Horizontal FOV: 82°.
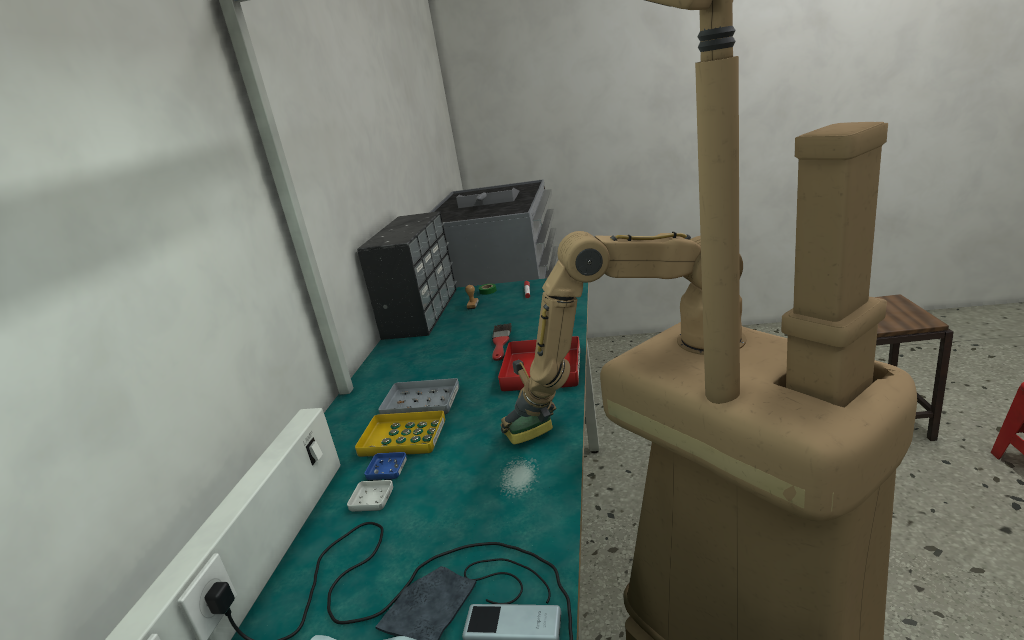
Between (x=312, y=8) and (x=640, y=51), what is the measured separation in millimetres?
1663

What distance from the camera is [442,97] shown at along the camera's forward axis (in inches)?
113.29

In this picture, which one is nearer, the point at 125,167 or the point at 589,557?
the point at 125,167

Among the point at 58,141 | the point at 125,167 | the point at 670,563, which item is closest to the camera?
the point at 58,141

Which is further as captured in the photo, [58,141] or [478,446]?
[478,446]

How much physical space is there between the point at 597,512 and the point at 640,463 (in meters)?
0.31

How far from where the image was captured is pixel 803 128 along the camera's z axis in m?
2.79

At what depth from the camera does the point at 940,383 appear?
2039mm

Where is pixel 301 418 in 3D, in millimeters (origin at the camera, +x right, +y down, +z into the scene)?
(-415, 194, 1152)

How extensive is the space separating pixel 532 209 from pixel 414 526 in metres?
1.50

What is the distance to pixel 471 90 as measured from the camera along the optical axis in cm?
291.2

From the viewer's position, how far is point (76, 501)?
0.81m

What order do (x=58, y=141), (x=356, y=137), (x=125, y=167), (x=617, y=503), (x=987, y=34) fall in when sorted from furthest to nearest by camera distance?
(x=987, y=34) → (x=617, y=503) → (x=356, y=137) → (x=125, y=167) → (x=58, y=141)

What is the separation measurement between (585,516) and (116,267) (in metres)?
1.63

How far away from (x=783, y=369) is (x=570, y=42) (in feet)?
7.54

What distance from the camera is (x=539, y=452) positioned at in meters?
1.17

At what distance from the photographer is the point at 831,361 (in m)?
0.84

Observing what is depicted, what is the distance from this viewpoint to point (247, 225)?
1239mm

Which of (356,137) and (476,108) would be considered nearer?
(356,137)

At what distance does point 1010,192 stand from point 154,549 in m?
3.61

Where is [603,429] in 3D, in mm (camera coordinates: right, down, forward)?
(393, 471, 2515)

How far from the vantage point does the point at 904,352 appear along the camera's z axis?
271.2cm

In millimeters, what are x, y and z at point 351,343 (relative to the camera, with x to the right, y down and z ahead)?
(-458, 67, 1669)
